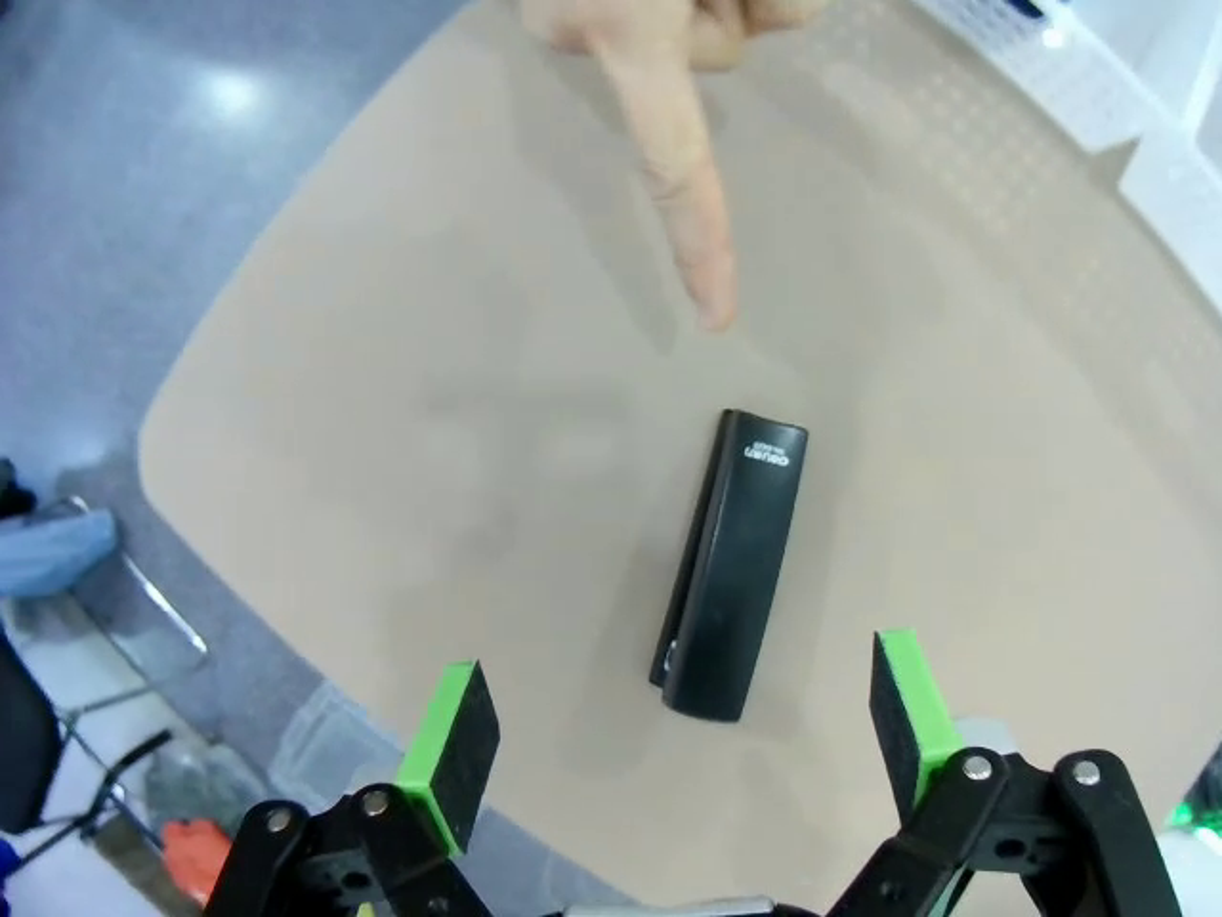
Question: Sanity check: how long is the black stapler at (730, 562) really? [centimeters]
Answer: 10.9 cm.

Question: From where this photo was taken, how far away is the black stapler at (730, 562)? [centimeters]
Answer: 23.7 cm.

